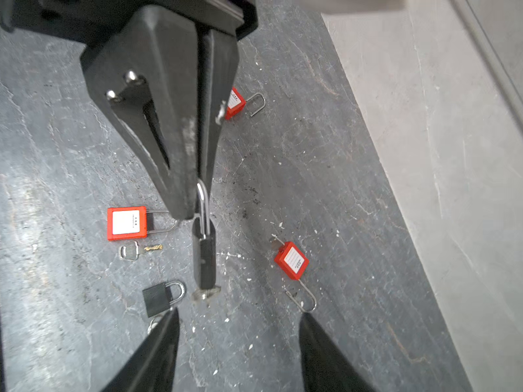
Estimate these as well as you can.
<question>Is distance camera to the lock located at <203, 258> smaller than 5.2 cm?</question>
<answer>Nope.</answer>
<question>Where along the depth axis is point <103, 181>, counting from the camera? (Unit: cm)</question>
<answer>I'd say 28 cm.</answer>
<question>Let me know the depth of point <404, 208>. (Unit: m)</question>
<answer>It's about 0.57 m away.</answer>
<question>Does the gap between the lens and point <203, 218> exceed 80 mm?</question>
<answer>Yep.</answer>
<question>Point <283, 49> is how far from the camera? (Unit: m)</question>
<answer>Looks like 0.53 m.</answer>
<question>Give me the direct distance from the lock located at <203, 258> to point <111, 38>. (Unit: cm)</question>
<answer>About 10 cm apart.</answer>
